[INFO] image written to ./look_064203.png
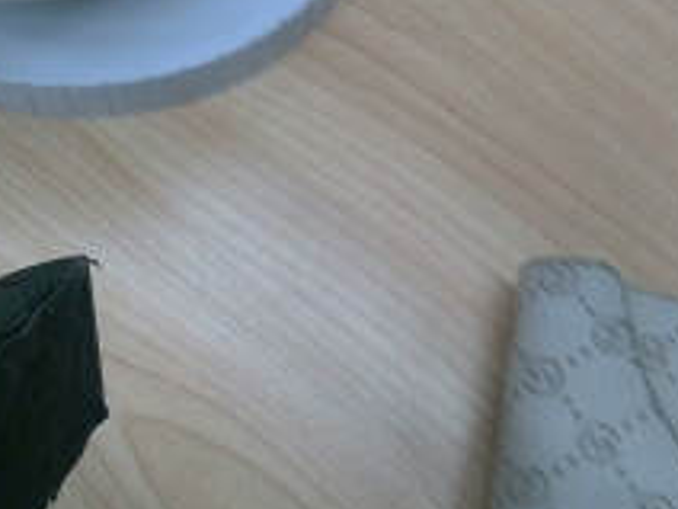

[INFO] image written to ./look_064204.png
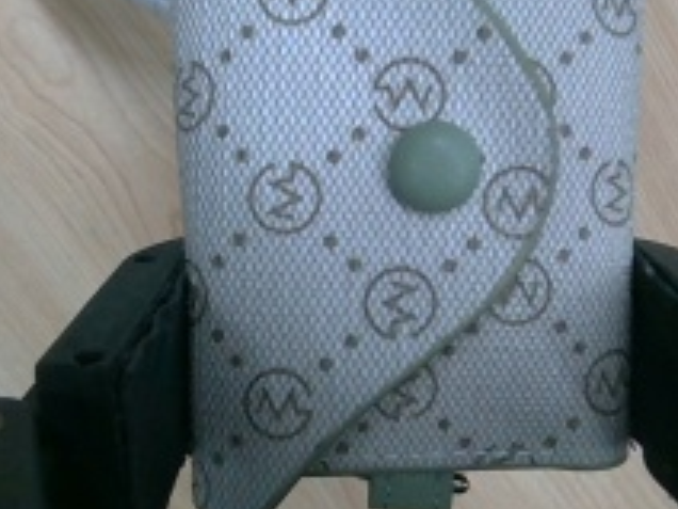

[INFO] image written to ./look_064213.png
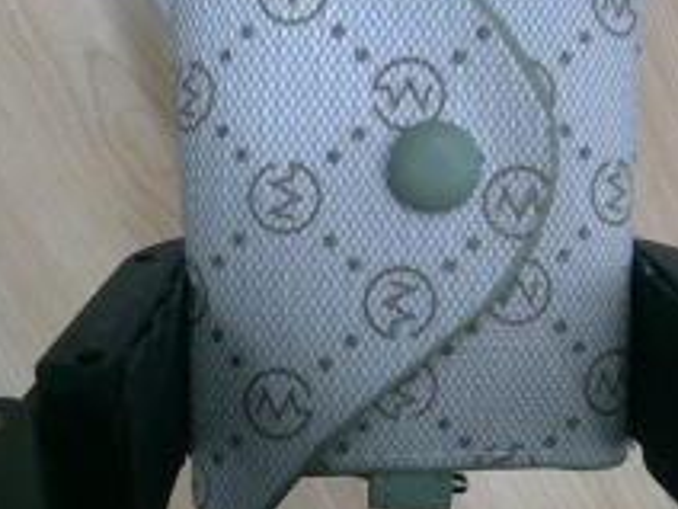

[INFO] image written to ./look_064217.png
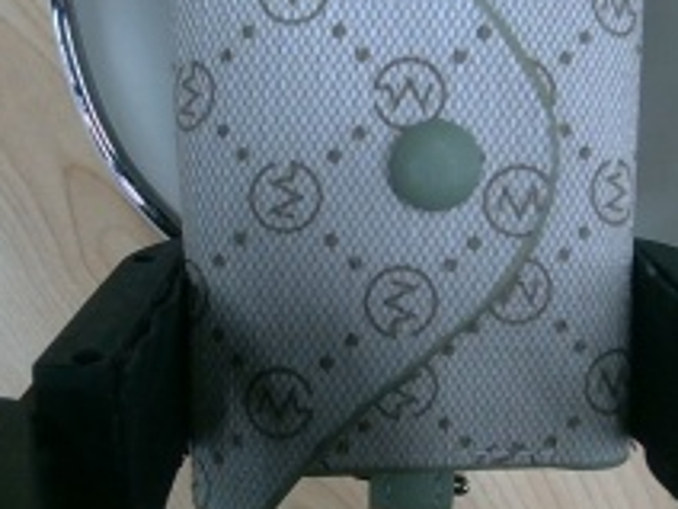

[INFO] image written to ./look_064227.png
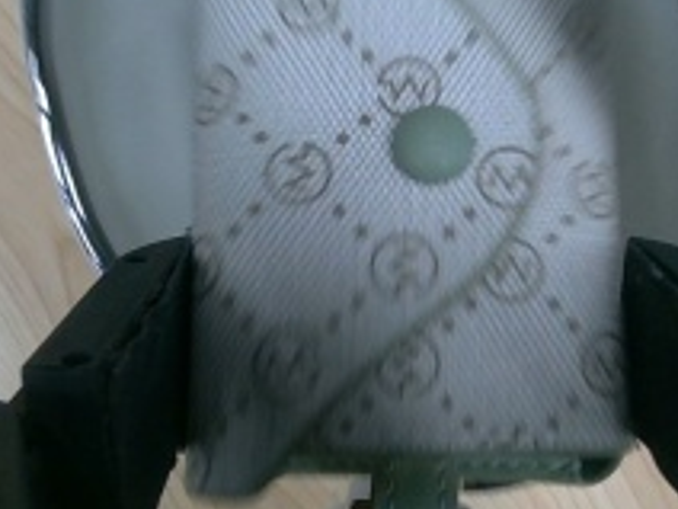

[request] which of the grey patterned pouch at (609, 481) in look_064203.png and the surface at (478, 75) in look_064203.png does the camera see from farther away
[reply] the surface at (478, 75) in look_064203.png
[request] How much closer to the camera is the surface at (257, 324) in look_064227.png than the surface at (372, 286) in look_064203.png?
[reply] 9.5 cm
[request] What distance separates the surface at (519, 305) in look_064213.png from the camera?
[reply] 8.4 cm
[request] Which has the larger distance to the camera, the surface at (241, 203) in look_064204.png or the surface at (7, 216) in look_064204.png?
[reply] the surface at (7, 216) in look_064204.png
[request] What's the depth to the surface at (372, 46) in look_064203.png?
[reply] 20.5 cm
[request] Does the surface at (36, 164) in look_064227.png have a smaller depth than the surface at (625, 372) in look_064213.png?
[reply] no
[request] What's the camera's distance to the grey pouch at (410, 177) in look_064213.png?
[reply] 8.0 cm
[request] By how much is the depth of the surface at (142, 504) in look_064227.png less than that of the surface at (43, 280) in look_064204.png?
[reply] 14.7 cm
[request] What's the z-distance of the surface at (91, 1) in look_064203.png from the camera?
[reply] 18.5 cm
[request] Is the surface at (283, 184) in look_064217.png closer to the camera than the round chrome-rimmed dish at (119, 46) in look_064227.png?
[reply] yes
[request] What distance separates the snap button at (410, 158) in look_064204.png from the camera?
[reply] 8.0 cm
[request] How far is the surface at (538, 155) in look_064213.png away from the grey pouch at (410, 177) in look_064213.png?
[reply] 1.6 cm
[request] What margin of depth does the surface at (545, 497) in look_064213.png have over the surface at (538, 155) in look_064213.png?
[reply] 18.3 cm
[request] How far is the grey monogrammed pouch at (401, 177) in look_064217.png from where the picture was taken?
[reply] 8.1 cm
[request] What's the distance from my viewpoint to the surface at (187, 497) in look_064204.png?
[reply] 23.6 cm
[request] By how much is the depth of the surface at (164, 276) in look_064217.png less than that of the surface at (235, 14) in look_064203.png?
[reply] 10.2 cm
